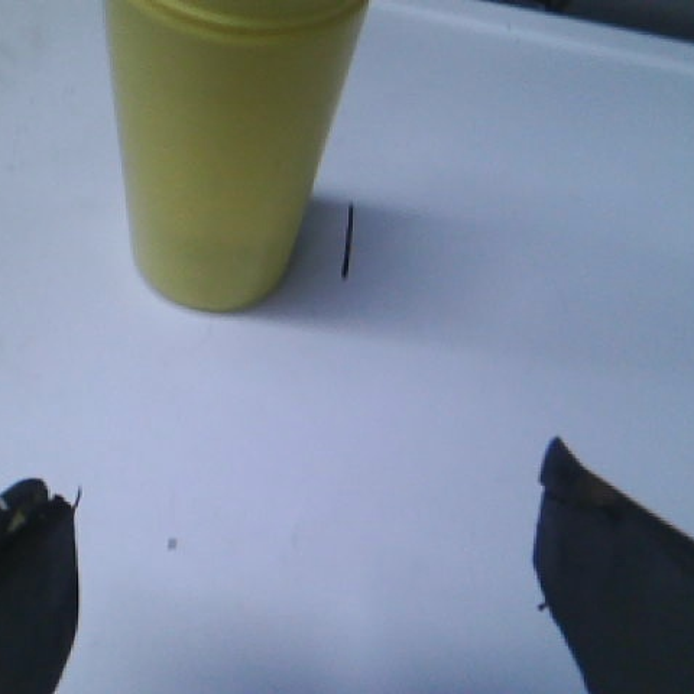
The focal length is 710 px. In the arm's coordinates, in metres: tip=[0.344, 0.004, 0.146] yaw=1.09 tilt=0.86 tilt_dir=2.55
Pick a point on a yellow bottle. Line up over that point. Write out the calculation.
Yellow bottle: at (227, 86)
Going straight down, the gripper lands at: (252, 622)
Gap right in the picture ~ -0.015 m
Gap up in the picture ~ 0.095 m
Picture right, in the arm's axes = (cos(yaw), sin(yaw)) = (cos(1.09), sin(1.09)) = (0.462, 0.887)
Picture up, in the arm's axes = (-sin(yaw), cos(yaw)) = (-0.887, 0.462)
Move = gap right * picture right + gap up * picture up = -0.015 * (0.462, 0.887) + 0.095 * (-0.887, 0.462) = (-0.091, 0.031) m
New position = tip + move = (0.344, 0.004) + (-0.091, 0.031) = (0.253, 0.035) m
Length of the move = sqrt((-0.091)**2 + 0.031**2) = 0.096 m
Lined up to begin with (within 0.02 m)? 0.096 >= 0.02, so no
